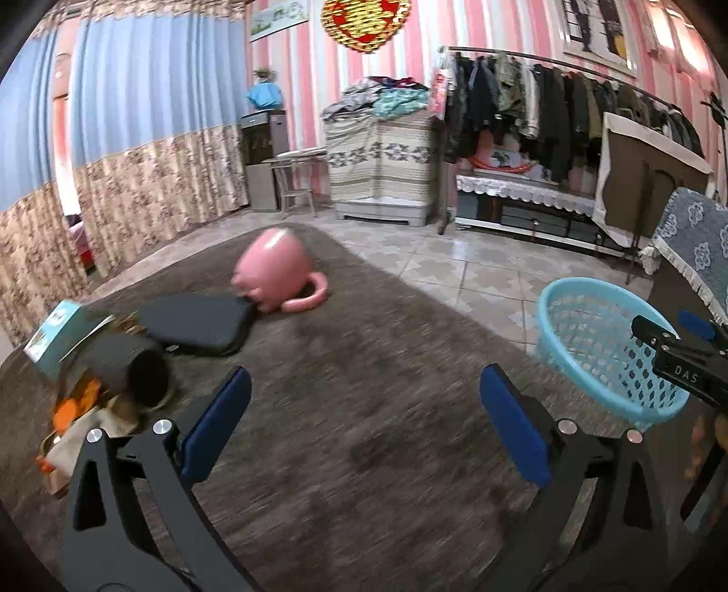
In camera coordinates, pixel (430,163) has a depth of 177 cm.
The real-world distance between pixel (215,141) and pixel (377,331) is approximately 283 cm.
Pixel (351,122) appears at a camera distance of 173 cm.
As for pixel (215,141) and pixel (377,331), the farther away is pixel (215,141).
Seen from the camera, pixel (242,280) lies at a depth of 27 cm.
